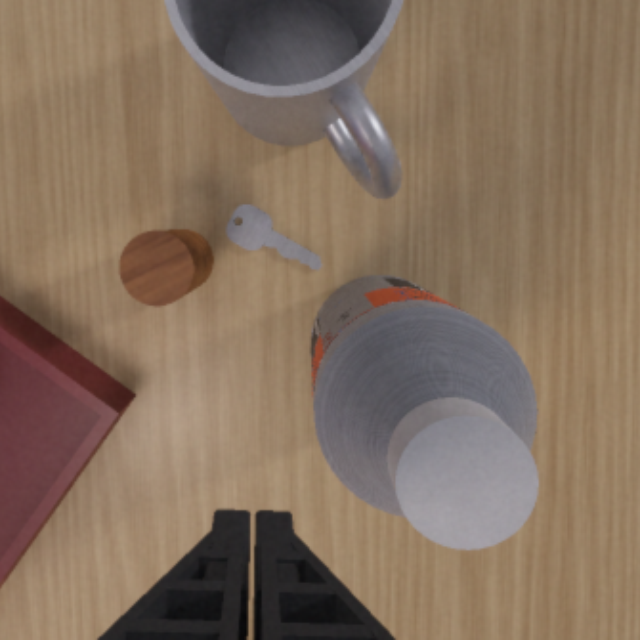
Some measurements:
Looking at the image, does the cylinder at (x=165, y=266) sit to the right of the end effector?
no
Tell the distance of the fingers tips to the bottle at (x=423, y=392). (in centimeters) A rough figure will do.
around 6 centimeters
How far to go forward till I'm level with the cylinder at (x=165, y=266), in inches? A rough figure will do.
around 4 inches
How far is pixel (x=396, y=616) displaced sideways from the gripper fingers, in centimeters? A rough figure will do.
right: 7 centimeters
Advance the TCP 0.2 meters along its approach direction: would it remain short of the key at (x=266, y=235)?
no
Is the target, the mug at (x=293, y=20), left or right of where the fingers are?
right
